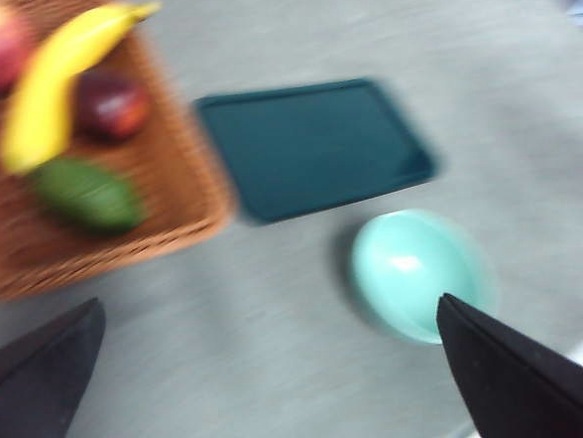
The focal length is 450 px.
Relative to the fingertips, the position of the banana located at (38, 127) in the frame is higher.
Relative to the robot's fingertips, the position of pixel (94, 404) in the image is lower.
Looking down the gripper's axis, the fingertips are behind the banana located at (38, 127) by 260mm.
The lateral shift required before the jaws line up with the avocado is 138mm left.
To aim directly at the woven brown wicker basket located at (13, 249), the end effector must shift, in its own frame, down.
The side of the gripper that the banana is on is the left.
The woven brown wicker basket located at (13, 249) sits 299mm from the gripper's fingertips.
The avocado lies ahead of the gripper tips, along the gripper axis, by 211mm.
